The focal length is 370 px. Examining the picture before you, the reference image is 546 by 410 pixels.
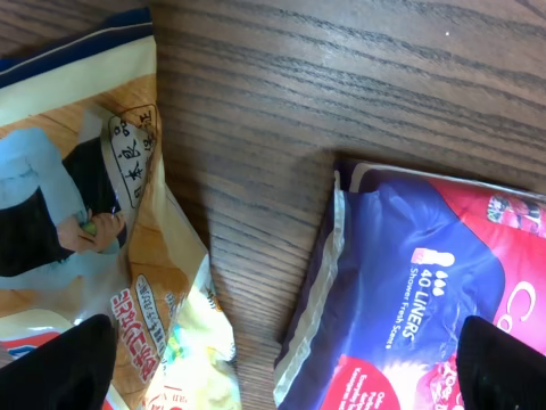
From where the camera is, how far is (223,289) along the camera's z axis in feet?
0.648

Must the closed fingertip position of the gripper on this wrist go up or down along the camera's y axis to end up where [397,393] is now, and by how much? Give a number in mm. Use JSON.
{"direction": "down", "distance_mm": 48}

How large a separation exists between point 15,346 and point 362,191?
117 millimetres

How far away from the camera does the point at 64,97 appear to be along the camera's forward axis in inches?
3.94

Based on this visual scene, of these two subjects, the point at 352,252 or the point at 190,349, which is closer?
the point at 352,252

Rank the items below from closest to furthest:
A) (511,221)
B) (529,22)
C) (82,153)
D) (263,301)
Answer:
(82,153), (511,221), (529,22), (263,301)

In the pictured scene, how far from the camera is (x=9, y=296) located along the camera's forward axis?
100 millimetres

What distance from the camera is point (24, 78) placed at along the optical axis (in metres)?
0.100

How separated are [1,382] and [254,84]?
13.1cm

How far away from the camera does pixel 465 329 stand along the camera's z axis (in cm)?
9.1

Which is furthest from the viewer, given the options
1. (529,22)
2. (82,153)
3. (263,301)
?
(263,301)

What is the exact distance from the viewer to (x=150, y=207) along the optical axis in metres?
0.126

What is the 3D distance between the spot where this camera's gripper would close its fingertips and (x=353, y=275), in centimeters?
5.0

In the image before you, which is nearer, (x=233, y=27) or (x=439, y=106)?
(x=233, y=27)

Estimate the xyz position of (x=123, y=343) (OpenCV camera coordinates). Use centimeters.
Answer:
(-4.8, 4.4, 11.8)

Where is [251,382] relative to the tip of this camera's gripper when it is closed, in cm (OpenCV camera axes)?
(-1.4, 7.5, 13.1)

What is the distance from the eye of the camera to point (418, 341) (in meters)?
0.146

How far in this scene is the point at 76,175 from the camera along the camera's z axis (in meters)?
0.102

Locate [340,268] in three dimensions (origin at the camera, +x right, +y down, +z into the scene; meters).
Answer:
(0.026, 0.024, 0.139)

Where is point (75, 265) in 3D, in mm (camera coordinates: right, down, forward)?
(-54, 17, 103)

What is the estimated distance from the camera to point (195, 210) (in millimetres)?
178

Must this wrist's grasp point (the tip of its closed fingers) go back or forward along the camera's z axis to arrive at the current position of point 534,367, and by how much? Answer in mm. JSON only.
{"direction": "back", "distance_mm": 28}

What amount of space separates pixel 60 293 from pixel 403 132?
0.151 meters

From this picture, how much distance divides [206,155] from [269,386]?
15.2 cm

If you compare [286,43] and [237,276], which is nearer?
[286,43]

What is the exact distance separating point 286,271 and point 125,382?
96 mm

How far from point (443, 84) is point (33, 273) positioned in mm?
173
